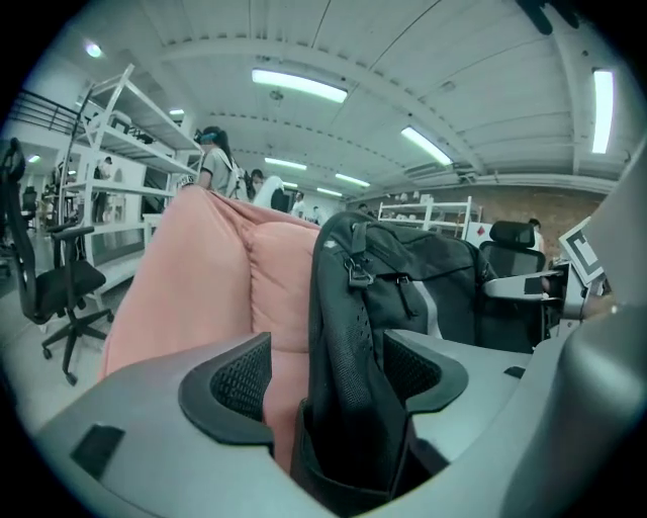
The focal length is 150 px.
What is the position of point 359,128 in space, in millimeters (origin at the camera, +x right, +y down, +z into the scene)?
(649, -2636, 2518)

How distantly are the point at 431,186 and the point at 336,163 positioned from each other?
2.973 metres

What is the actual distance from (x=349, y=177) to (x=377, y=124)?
2356 mm

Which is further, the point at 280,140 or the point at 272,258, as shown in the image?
the point at 280,140

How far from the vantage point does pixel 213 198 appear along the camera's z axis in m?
0.207

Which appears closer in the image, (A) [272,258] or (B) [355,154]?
(A) [272,258]

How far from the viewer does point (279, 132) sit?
9.822 feet

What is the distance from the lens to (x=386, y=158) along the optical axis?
11.234 ft

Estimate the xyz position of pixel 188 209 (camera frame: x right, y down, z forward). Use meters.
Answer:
(-0.203, -0.072, 0.173)

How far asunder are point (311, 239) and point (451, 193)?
4.651 m

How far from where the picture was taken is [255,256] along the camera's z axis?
218mm

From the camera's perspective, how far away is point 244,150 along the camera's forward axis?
401.4 centimetres

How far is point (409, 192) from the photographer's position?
398.1cm

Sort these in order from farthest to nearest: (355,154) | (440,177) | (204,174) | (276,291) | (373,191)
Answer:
1. (373,191)
2. (355,154)
3. (440,177)
4. (204,174)
5. (276,291)

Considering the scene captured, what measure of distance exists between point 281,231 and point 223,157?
119.3 cm

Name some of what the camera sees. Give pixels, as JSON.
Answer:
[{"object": "black mesh strap", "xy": [348, 405]}]

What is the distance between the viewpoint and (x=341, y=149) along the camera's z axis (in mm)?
3481

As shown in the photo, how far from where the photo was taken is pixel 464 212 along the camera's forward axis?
252.7 centimetres
